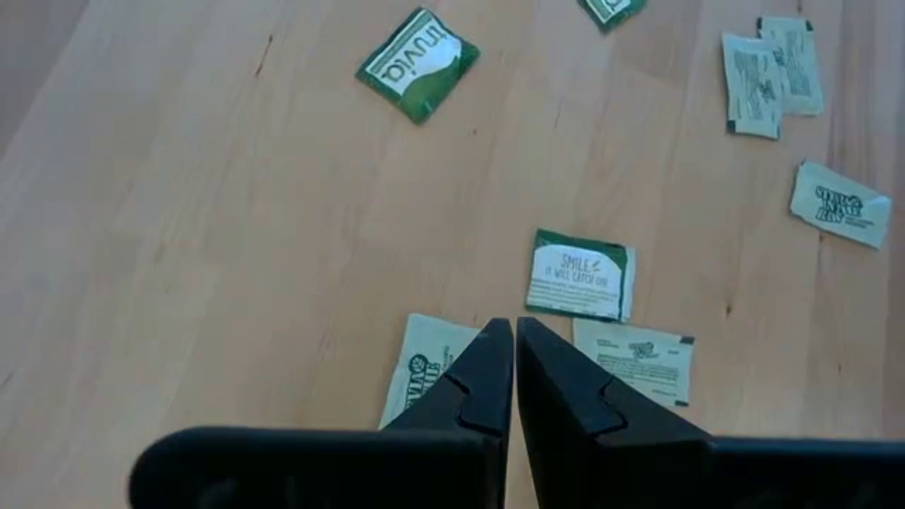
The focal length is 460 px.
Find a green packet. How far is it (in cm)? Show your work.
Location: (416, 68)
Edge pixels: (389, 40), (450, 89)
Apparent span = √((450 - 389)² + (89 - 40)²) = 78 px
True span ≈ 3.8 cm
Distance = focal length · true span / apparent span = 460 · 3.8 / 78 = 22.4 cm
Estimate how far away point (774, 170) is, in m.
0.25
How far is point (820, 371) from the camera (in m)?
0.23
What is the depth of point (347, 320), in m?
0.19
